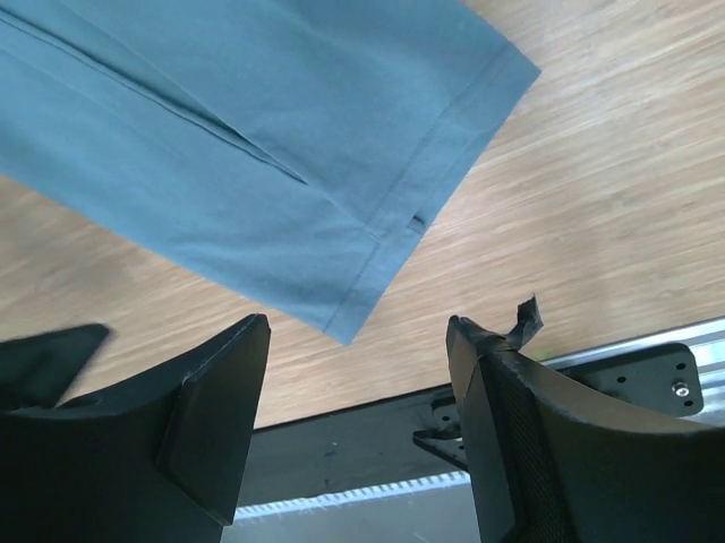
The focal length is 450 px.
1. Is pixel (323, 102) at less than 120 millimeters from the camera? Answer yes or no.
No.
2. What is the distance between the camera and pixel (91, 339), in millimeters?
From the lens, pixel (91, 339) is about 288 millimeters away.
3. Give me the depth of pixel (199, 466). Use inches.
The distance between the lens and pixel (199, 466) is 3.5 inches.
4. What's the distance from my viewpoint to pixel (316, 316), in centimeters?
The estimated depth of pixel (316, 316) from the camera is 33.9 centimeters.
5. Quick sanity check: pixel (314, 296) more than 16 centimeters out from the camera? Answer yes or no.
Yes.
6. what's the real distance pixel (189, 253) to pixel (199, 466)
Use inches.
The real-world distance between pixel (189, 253) and pixel (199, 466) is approximately 10.5 inches.
